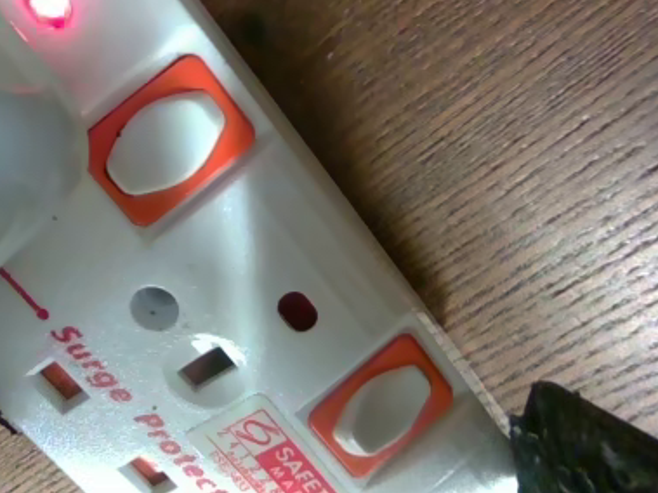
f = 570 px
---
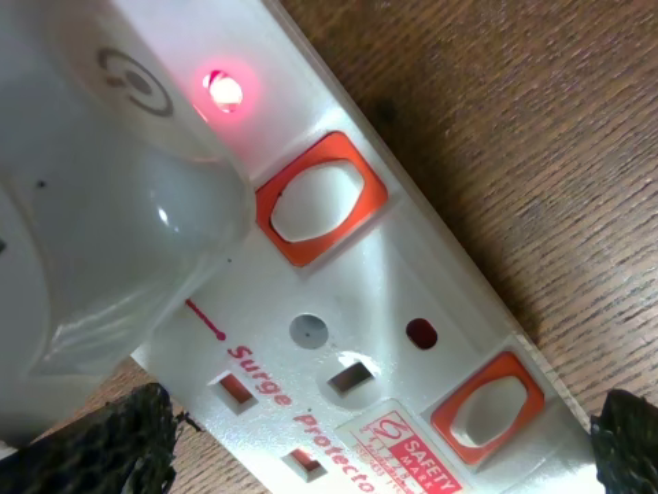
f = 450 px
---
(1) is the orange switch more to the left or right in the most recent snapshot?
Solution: right
